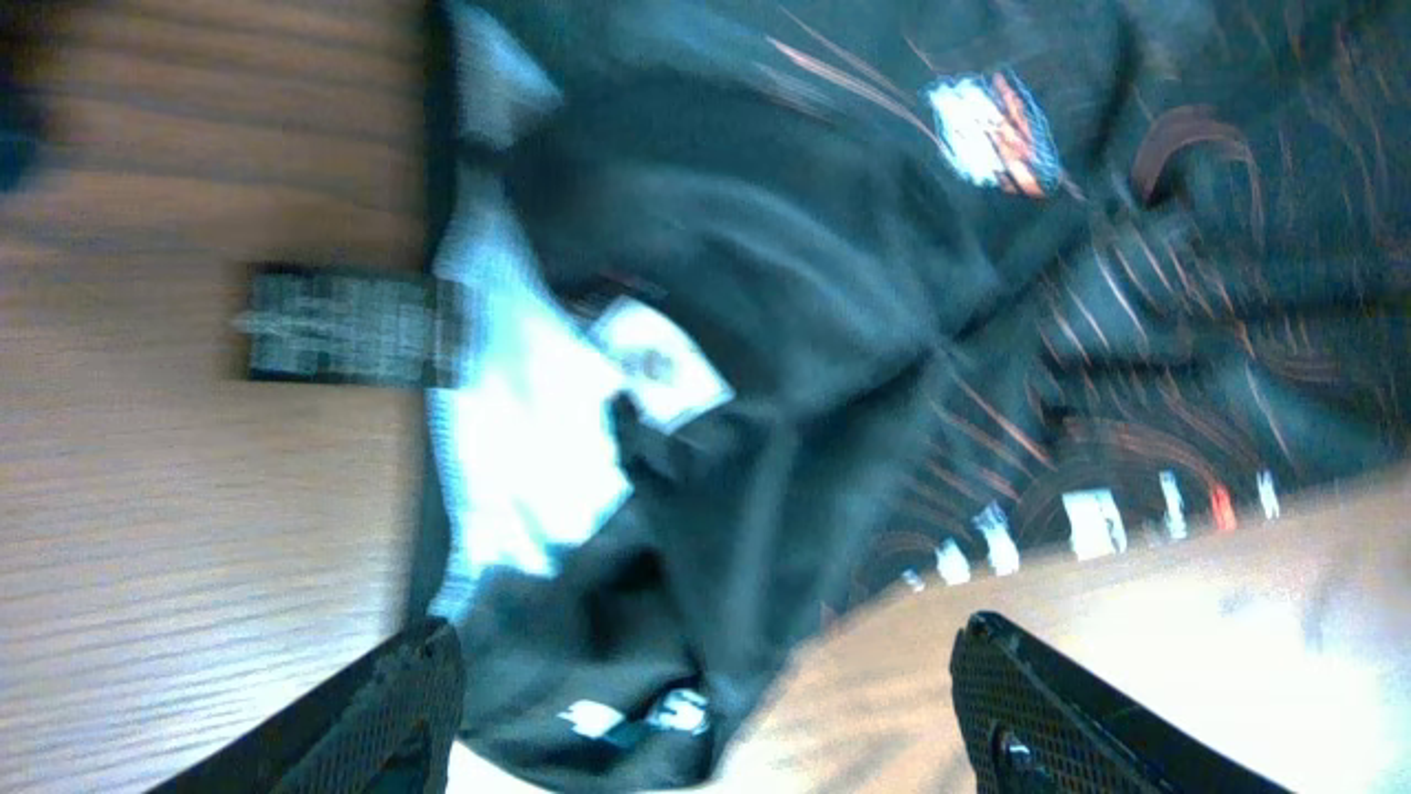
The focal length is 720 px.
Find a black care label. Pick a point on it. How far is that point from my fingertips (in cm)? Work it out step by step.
Where the fingertips would meet: at (702, 652), depth ≈ 9.5 cm
Black care label: at (345, 327), depth ≈ 18.3 cm
Forward = object depth - fingertip depth = 18.3 - 9.5 = 8.8 cm
Right of the fingertips ≈ -9.3 cm
Down from the fingertips ≈ -5.2 cm
Total distance = √(forward² + right² + down²) = √(8.8² + (-9.3)² + (-5.2)²) = 13.8 cm
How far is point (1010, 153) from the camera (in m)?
0.274
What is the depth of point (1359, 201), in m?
0.365
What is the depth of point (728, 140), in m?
0.227
